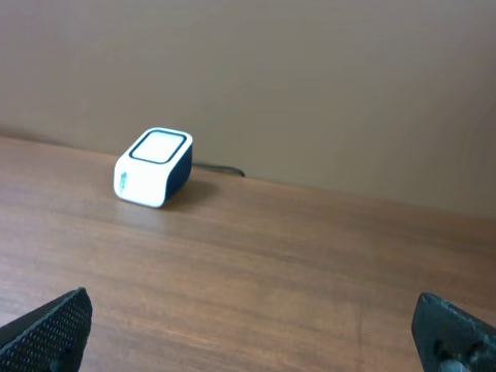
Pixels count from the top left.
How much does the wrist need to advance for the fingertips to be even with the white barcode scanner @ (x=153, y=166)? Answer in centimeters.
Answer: 38.9 centimeters
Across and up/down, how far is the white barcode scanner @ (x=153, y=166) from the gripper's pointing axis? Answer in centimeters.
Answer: left 14.9 centimeters, then down 11.0 centimeters
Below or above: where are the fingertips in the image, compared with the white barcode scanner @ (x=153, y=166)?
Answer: below
